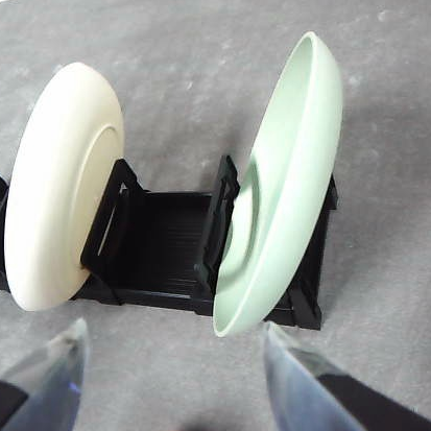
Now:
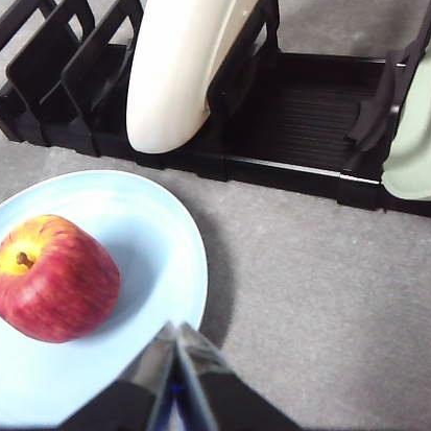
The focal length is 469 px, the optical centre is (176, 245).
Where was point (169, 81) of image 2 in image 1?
[38, 285]
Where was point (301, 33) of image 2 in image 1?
[165, 165]
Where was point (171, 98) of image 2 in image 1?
[45, 290]
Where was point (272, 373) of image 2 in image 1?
out of view
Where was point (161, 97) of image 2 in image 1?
[36, 293]
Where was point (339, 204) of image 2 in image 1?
[198, 314]
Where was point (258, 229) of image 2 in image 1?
[146, 342]
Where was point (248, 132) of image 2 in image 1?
[132, 260]
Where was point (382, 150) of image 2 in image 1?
[212, 278]
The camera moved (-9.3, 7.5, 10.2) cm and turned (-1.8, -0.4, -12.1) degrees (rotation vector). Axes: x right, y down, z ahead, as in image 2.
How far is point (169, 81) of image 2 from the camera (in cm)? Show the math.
In image 1: (38, 285)
Lens distortion: small
With the camera's turn undone = (38, 285) rotated by (1.8, 0.4, 12.1) degrees = (38, 241)
Disparity in y = 241 − 81 = 160 px
Pixels from centre = 241 − 245 = -4 px
Depth = (focal length × move down − pixels from centre × move ahead) / disparity = (469 × 7.5 − (-4) × 10.2) / 160 = (3517.5 − (-40.8)) / 160 = 3558.3 / 160 = 22.2 cm
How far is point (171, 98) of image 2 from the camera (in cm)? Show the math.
In image 1: (45, 290)
Lens distortion: small
With the camera's turn undone = (45, 290) rotated by (1.8, 0.4, 12.1) degrees = (44, 247)
Disparity in y = 247 − 98 = 149 px
Pixels from centre = 247 − 245 = 2 px
Depth = (focal length × move down − pixels from centre × move ahead) / disparity = (469 × 7.5 − 2 × 10.2) / 149 = (3517.5 − 20.4) / 149 = 3497.1 / 149 = 23.5 cm
